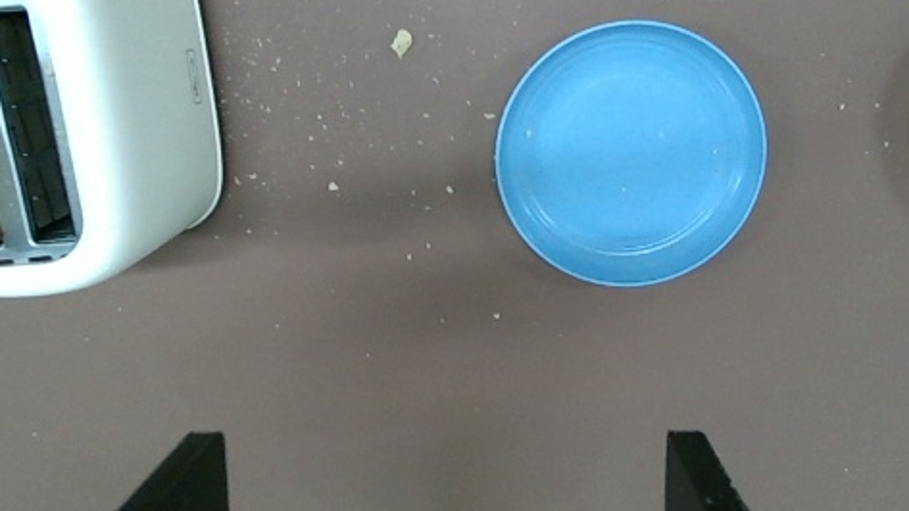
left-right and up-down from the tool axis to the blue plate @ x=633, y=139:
right by 11.3 centimetres, up by 4.7 centimetres
